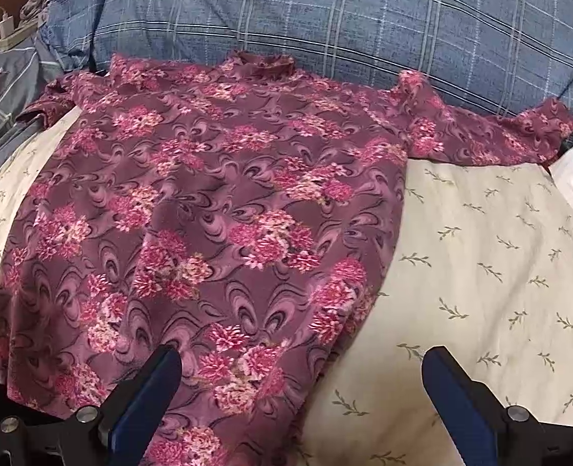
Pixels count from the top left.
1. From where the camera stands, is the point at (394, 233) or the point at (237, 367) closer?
The point at (237, 367).
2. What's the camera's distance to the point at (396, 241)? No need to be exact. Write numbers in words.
Twenty-four centimetres.
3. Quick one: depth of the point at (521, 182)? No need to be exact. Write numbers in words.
Thirty-two centimetres.
